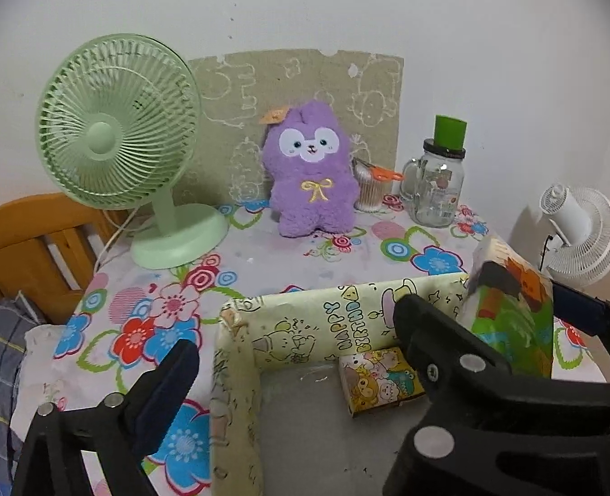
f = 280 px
Compute the depth of the spot at 279,448 in camera coordinates. (Unit: inches) Reply in plain English. Answer: Estimated at 6.9 inches.
Say the depth of the spot at 126,188. (Unit: inches) Reply in plain English. Answer: Its depth is about 10.5 inches.
Estimate how far from the lens the spot at 312,375 is. (Unit: inches) Reply in plain English. Answer: Its depth is about 8.8 inches.
